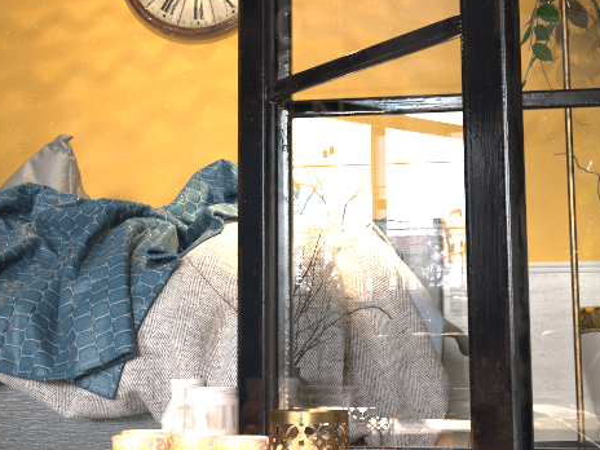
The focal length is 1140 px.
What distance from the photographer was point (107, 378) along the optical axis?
91.6 inches

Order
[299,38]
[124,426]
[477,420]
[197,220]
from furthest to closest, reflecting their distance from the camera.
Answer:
1. [197,220]
2. [124,426]
3. [299,38]
4. [477,420]

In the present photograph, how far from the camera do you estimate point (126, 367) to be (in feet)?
7.61

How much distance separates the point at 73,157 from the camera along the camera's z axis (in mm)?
3962

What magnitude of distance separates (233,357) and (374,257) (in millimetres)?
673

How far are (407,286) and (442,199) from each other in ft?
0.45

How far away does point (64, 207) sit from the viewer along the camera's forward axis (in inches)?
107

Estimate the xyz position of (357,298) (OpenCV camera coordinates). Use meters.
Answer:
(0.09, 0.11, 1.71)

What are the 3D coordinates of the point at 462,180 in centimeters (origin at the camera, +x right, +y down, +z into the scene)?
(22, -6, 154)

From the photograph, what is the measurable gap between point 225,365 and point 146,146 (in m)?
2.64

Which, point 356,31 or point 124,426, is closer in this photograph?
point 356,31

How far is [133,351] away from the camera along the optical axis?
2.27 m

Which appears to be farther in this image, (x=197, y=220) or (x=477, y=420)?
(x=197, y=220)

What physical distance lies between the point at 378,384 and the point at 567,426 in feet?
1.23

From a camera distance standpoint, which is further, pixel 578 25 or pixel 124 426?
pixel 124 426

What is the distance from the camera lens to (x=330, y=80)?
1.80 meters

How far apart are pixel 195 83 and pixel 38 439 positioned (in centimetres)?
255

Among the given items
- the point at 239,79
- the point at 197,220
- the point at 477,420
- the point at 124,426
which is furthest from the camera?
the point at 197,220

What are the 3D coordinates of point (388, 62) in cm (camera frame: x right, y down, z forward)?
(13, -24, 168)

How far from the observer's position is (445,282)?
1554mm

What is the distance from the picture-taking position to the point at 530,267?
6.16 ft

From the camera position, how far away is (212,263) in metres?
2.43

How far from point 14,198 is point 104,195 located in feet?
6.79
